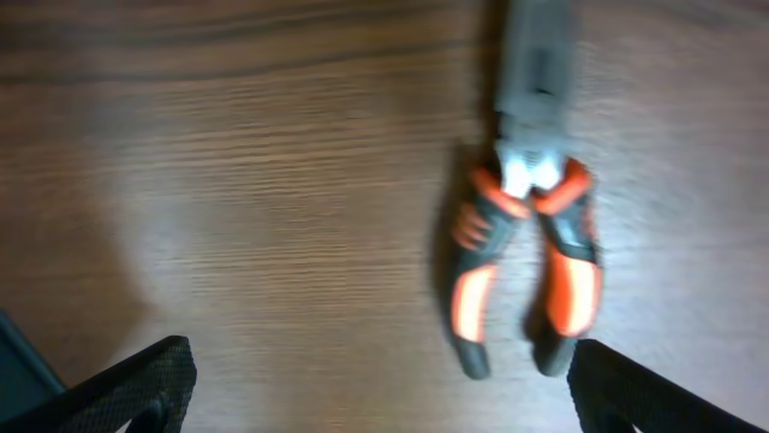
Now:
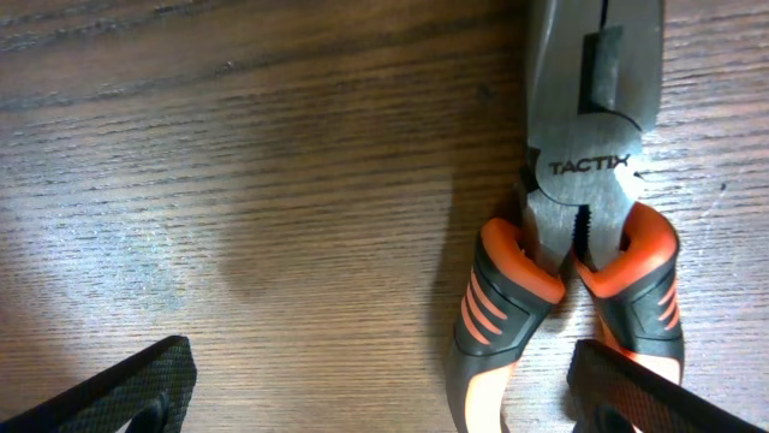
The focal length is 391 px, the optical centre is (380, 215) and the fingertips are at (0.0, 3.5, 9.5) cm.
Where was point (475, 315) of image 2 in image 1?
[466, 232]
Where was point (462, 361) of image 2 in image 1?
[455, 268]
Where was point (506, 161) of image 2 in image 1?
[488, 129]
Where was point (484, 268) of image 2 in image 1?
[473, 195]
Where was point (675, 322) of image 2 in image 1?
[594, 237]
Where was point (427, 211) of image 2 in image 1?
[435, 162]
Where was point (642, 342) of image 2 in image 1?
[572, 248]
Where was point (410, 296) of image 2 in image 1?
[419, 229]
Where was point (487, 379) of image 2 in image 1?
[473, 279]
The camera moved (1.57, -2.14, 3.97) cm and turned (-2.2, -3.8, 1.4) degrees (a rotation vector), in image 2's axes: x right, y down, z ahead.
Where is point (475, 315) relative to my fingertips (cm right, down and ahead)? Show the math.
In image 1: (466, 232)
Lens distortion: small
Corrected for the turn = (466, 232) rotated by (2.2, 3.8, -1.4) degrees = (494, 215)
Disparity in y = 215 - 315 = -100 px
Pixels from centre = 215 - 215 = 0 px
Depth = (focal length · move down - pixels from centre · move ahead) / disparity = (391 · (-2.14) - 0 · 3.97) / (-100) = (-836.74 - 0) / (-100) = -836.74 / (-100) = 8.4 cm
Right of the camera = (x - centre x) · depth / focal length = (475 - 380) · 8.4 / 391 = 2.0 cm
Down from the camera = (y - centre y) · depth / focal length = (315 - 215) · 8.4 / 391 = 2.1 cm
Offset = (right, down, depth) - fingertips = (2.0, 2.1, 8.4) - (0.0, 3.5, 9.5) = (2.0, -1.4, -1.1) cm
Between the fingers? maybe
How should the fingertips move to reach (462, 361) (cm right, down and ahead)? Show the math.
In image 1: (455, 268)
Lens distortion: small
Corrected for the turn = (455, 268) rotated by (2.2, 3.8, -1.4) degrees = (483, 251)
Disparity in y = 251 - 361 = -110 px
Pixels from centre = 251 - 215 = 36 px
Depth = (focal length · move down - pixels from centre · move ahead) / disparity = (391 · (-2.14) - 36 · 3.97) / (-110) = (-836.74 - 142.92) / (-110) = -979.66 / (-110) = 8.9 cm
Right of the camera = (x - centre x) · depth / focal length = (462 - 380) · 8.9 / 391 = 1.9 cm
Down from the camera = (y - centre y) · depth / focal length = (361 - 215) · 8.9 / 391 = 3.3 cm
Offset = (right, down, depth) - fingertips = (1.9, 3.3, 8.9) - (0.0, 3.5, 9.5) = (1.9, -0.2, -0.6) cm
Between the fingers? yes
